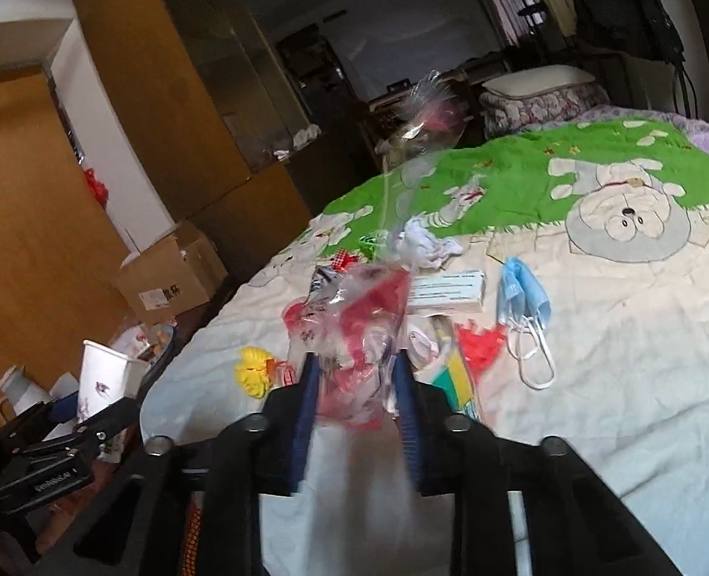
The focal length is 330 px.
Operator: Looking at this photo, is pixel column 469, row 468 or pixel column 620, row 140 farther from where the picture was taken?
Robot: pixel column 620, row 140
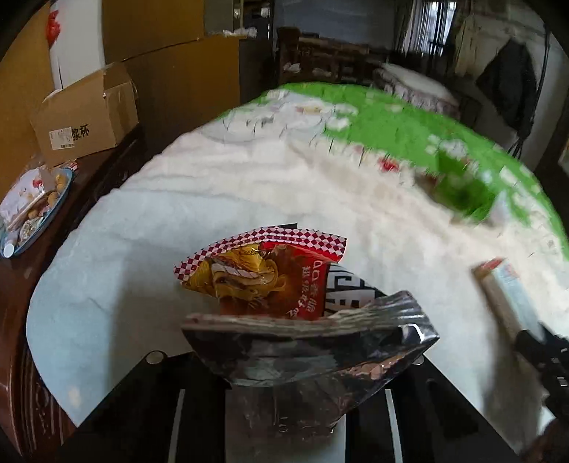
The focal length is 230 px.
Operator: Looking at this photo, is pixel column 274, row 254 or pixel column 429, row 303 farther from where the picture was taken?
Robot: pixel column 429, row 303
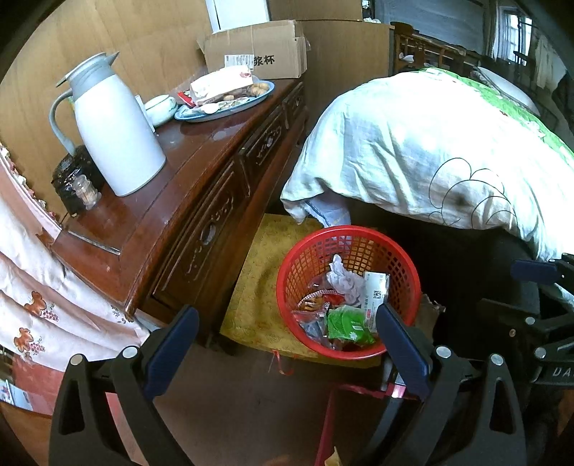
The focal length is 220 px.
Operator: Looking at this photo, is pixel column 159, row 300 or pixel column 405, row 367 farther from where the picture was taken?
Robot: pixel column 159, row 300
